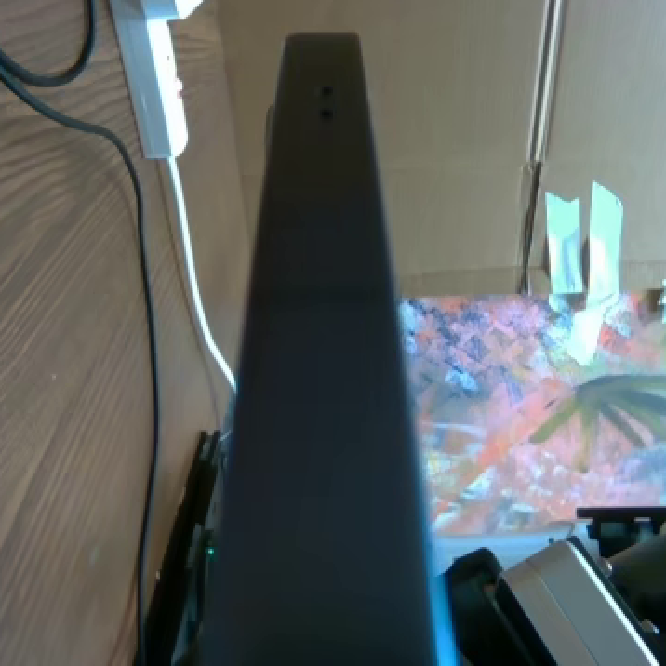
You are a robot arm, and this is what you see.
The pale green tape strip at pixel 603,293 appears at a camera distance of 1013 millimetres.
